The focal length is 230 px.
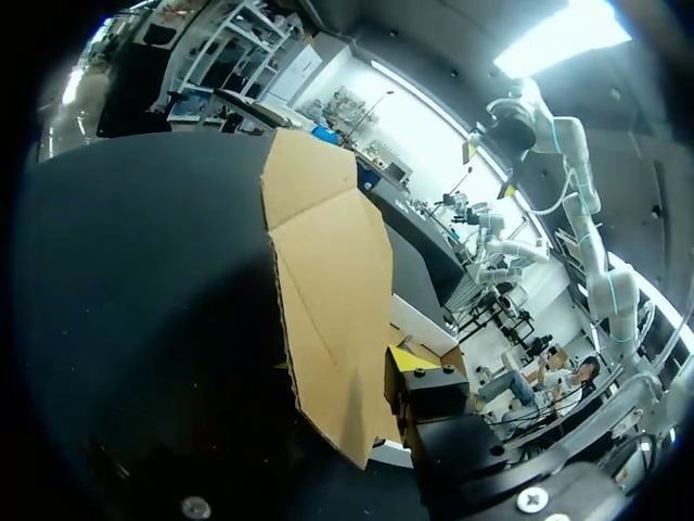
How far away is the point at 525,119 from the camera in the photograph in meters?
0.257

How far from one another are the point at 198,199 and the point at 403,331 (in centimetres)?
33.3

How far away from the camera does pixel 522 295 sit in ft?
14.285

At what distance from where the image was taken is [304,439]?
0.127 meters

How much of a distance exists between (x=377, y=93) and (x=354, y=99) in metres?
0.489

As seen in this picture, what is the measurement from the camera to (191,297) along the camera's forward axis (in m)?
0.147

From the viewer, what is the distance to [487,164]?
12.302 feet

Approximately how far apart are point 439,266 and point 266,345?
121.3 cm

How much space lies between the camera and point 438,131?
3679mm

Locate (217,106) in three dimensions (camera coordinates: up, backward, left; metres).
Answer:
(2.152, -2.028, 1.863)

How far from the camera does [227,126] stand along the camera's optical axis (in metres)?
2.268

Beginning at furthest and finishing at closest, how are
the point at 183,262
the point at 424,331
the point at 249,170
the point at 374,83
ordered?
the point at 374,83 → the point at 249,170 → the point at 424,331 → the point at 183,262

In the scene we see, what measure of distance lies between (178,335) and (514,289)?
224.32 inches

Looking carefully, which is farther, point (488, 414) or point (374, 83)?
point (374, 83)

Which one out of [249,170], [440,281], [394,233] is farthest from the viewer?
[440,281]

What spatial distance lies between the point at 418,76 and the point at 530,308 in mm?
5781

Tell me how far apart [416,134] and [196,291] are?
466.2 centimetres

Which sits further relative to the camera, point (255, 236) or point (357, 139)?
point (357, 139)

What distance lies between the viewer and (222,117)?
2.220m

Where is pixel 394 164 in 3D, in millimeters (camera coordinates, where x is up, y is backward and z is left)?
(2001, -4031, -703)

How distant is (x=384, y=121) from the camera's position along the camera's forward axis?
3.769 meters

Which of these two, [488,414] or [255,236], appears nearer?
[255,236]

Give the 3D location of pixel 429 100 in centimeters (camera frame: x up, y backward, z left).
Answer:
(306.6, -317.9, -131.8)
